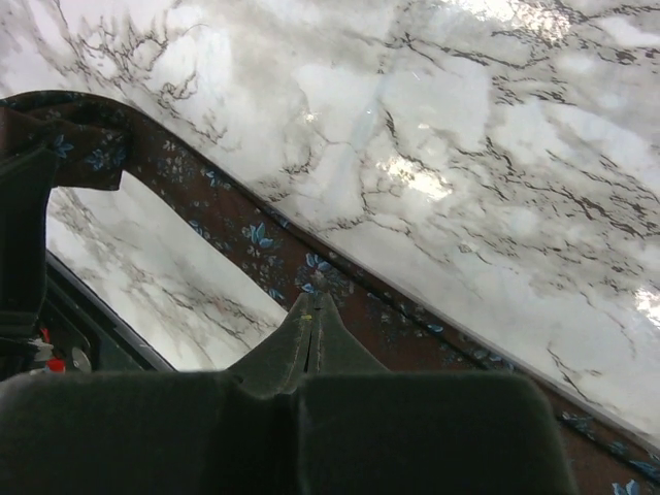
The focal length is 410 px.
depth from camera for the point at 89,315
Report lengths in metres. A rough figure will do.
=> around 0.36m
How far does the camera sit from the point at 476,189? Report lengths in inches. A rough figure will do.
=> around 6in
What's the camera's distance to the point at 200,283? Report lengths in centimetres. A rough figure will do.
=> around 26cm
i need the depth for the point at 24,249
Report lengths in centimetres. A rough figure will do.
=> around 18cm
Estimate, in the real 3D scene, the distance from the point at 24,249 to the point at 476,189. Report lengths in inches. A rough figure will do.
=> around 8in
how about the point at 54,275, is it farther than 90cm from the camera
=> no
